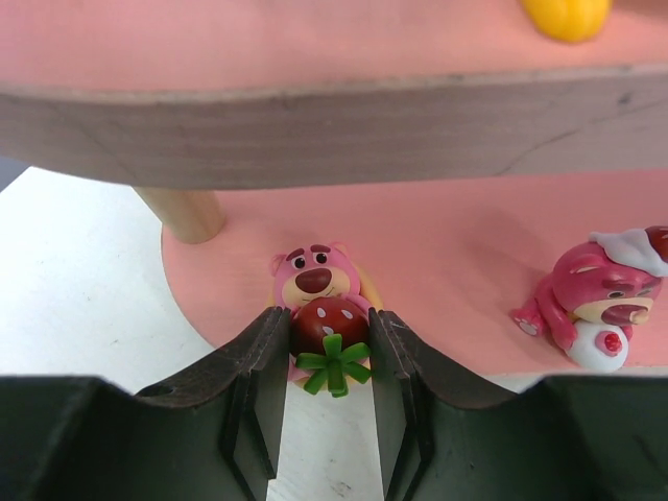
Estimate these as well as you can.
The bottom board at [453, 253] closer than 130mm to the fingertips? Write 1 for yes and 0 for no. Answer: 1
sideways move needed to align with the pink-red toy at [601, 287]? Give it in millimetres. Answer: right: 99
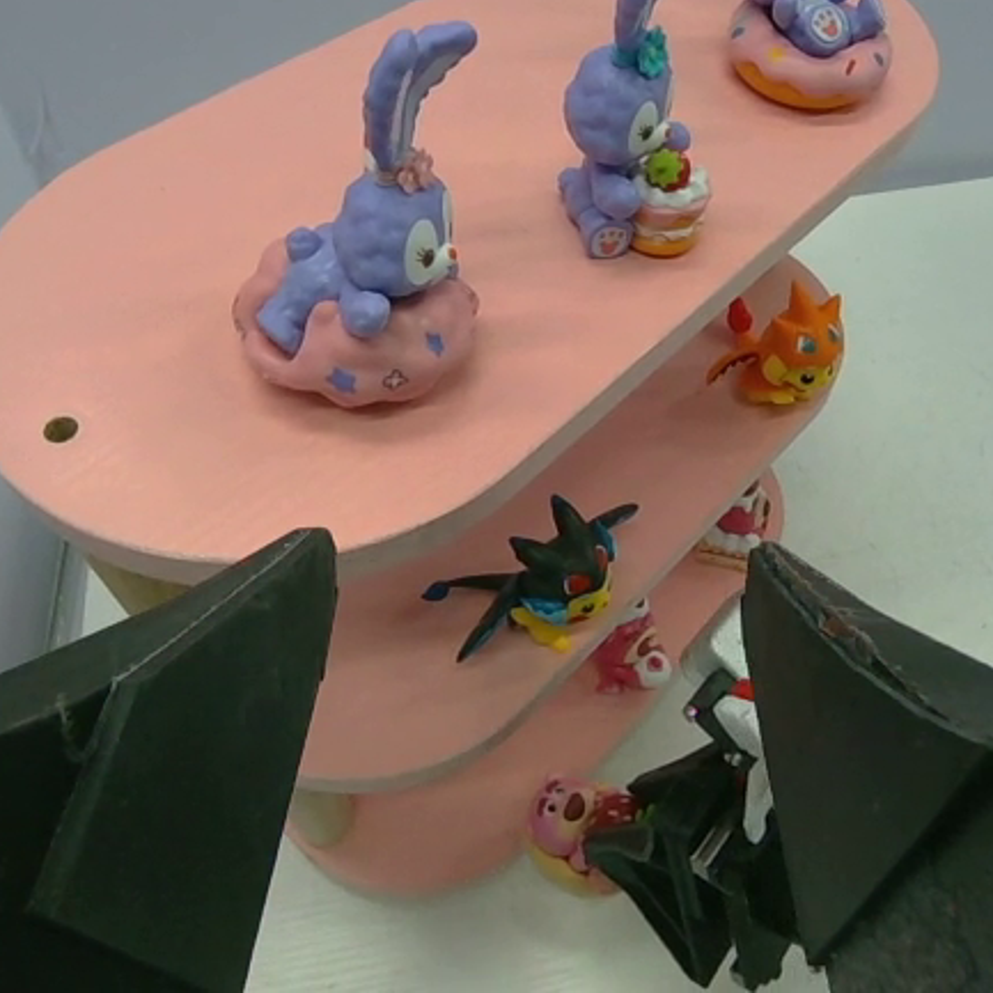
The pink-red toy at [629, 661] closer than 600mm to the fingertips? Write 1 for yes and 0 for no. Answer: 1
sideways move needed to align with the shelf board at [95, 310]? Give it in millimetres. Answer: left: 127
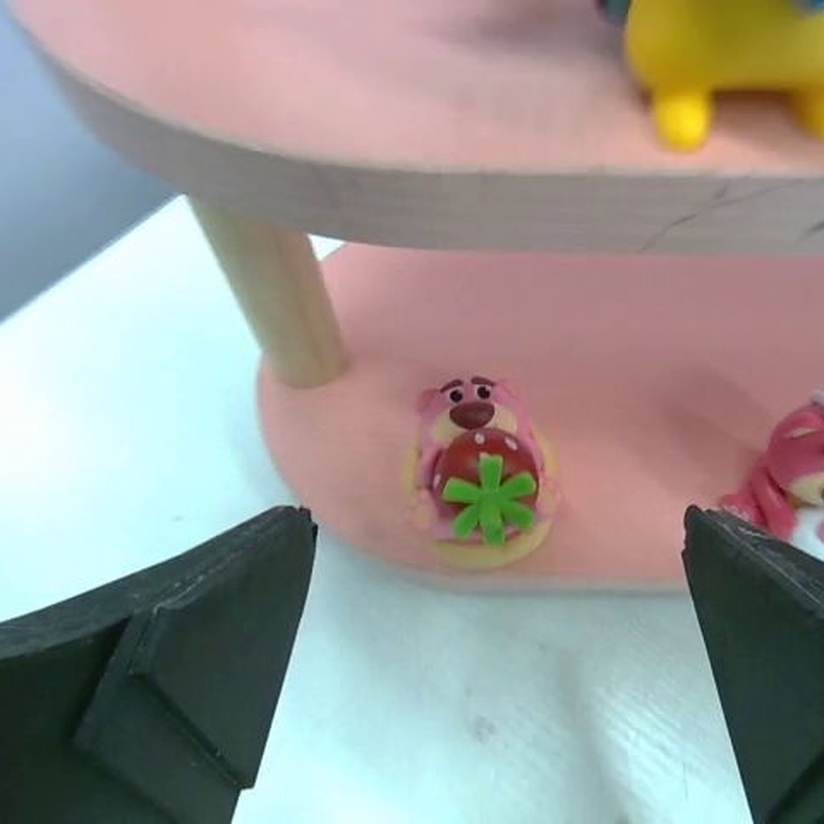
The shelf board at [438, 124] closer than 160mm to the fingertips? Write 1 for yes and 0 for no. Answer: 1
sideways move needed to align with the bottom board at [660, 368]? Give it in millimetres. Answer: right: 66
